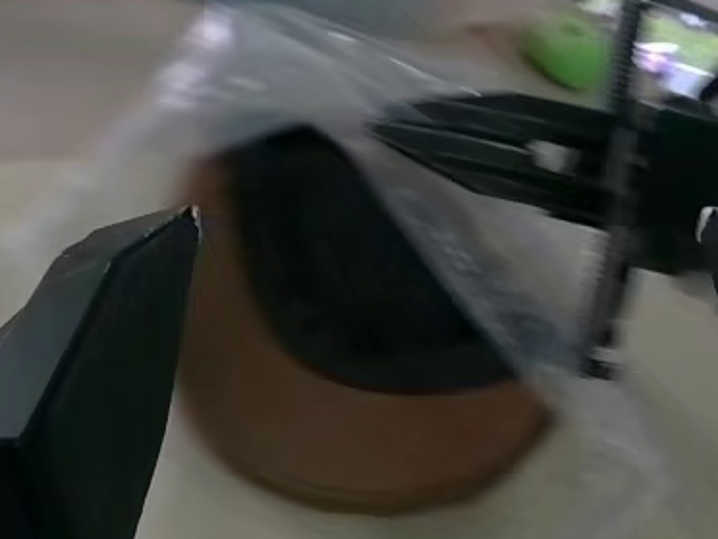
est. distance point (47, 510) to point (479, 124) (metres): 0.18
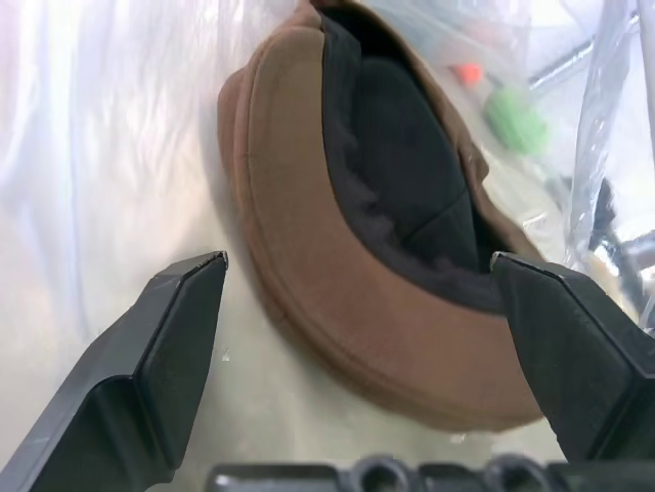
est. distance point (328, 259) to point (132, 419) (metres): 0.07
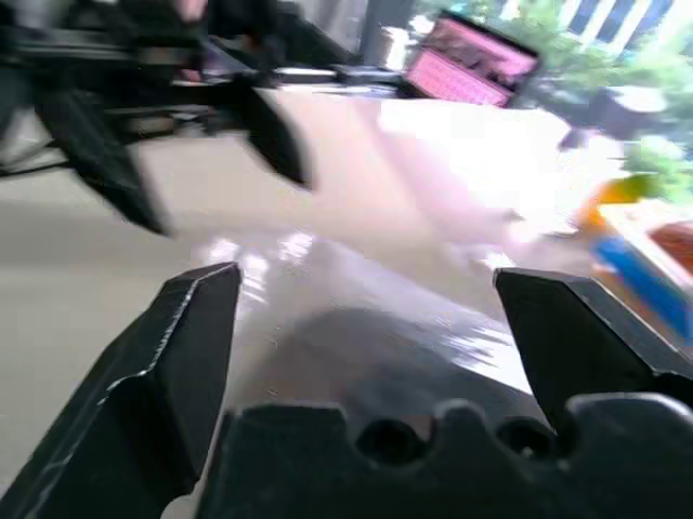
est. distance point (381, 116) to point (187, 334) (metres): 0.62
